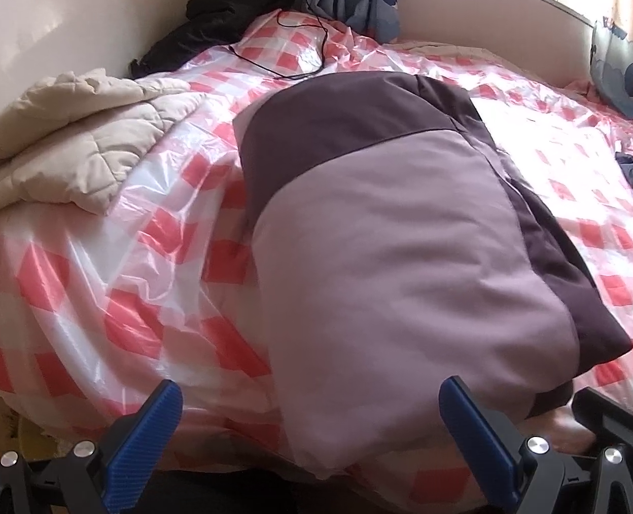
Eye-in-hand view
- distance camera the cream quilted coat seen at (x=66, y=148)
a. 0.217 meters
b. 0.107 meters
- a
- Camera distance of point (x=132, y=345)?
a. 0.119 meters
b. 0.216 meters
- b
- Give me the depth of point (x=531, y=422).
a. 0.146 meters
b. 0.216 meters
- b
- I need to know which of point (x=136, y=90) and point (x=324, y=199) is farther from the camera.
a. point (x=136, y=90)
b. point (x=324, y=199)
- a
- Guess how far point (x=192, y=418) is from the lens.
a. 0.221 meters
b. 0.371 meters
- a
